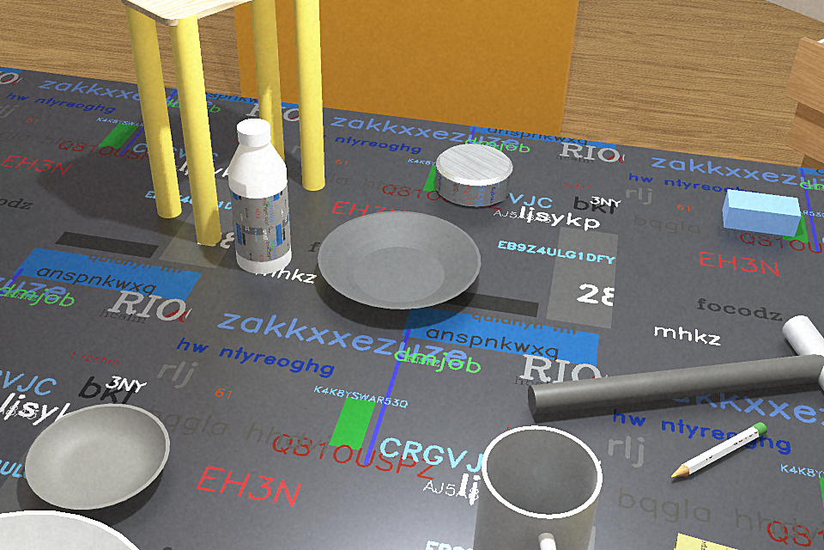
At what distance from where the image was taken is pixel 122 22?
3117 millimetres

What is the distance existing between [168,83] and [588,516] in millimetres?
2404

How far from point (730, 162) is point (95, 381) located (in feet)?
2.487

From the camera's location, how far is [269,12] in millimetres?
1026

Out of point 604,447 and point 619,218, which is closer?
point 604,447

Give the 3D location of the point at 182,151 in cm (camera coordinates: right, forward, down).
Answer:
(-26.9, 116.1, -14.4)

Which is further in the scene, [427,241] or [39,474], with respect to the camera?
[427,241]

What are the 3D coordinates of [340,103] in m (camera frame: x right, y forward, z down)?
(-0.179, 2.479, -0.429)

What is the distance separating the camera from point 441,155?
110.1 cm

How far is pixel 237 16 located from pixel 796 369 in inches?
72.88

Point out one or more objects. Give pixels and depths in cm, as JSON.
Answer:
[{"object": "plate", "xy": [399, 259], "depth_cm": 99.9}, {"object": "bottle", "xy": [259, 201], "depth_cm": 92.9}]

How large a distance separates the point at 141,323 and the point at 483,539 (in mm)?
408

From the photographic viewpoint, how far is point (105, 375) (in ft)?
2.828

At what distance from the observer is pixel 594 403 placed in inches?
32.74

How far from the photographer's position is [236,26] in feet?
7.906

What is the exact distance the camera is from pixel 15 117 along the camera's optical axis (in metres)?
1.215

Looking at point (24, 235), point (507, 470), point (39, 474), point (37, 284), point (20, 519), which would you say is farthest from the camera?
point (24, 235)

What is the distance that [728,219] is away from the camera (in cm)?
106.0
